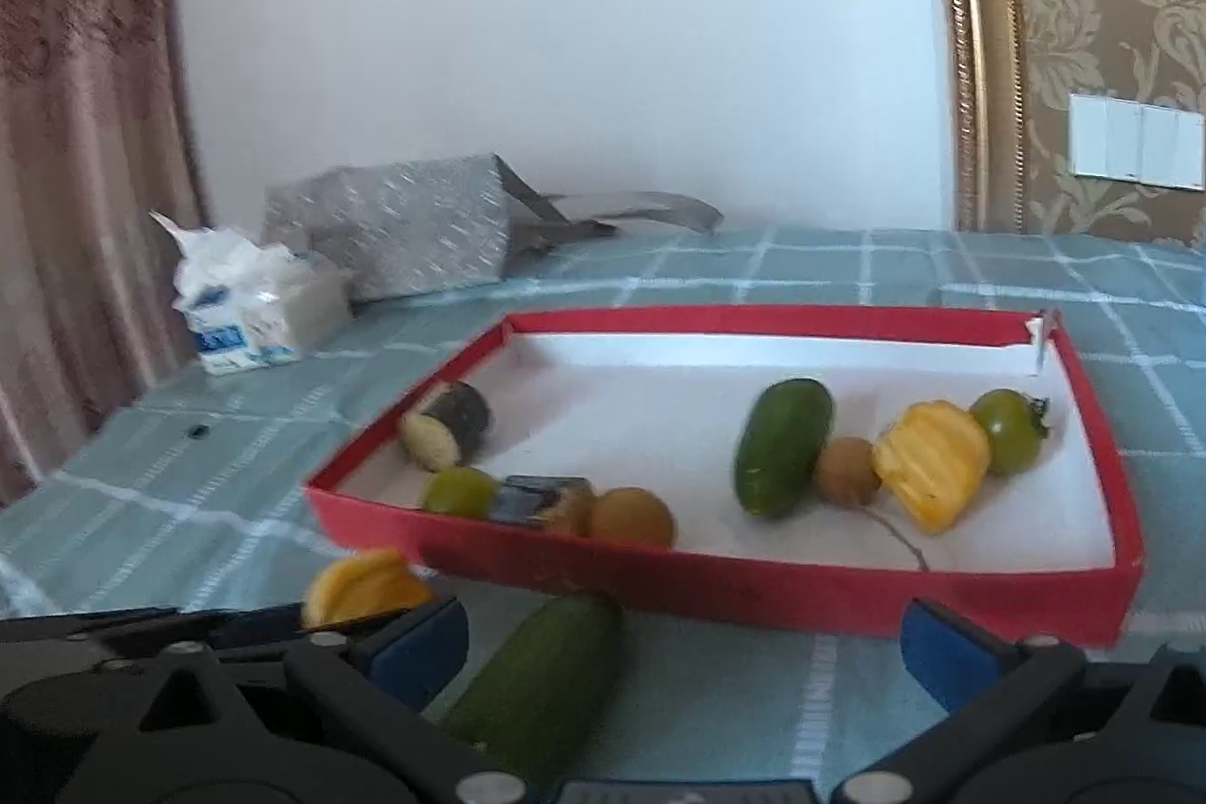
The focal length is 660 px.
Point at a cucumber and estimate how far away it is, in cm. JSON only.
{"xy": [790, 420], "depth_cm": 25.6}
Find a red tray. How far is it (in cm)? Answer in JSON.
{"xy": [632, 396], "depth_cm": 34.5}
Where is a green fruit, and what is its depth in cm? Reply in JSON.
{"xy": [1015, 428], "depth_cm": 23.1}
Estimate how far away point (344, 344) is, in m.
0.507
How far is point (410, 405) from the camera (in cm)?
31.8
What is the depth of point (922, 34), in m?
0.617
